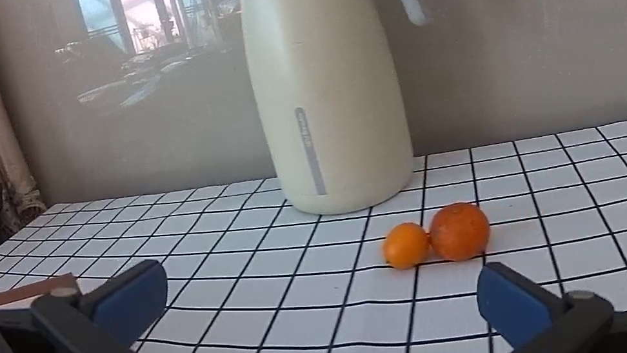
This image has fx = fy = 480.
In the camera image, which way does the gripper travel when it goes straight from the cream thermos jug over to the larger orange at pixel (458, 233): right or left? Answer: right
To make the cream thermos jug bump the larger orange at pixel (458, 233) by a sideways shove, should the shove go leftward or rightward, as the camera sees it? Answer: rightward
If this image loads line by line from the top down, which of the cream thermos jug or the larger orange at pixel (458, 233) appears on screen first? Answer: the cream thermos jug
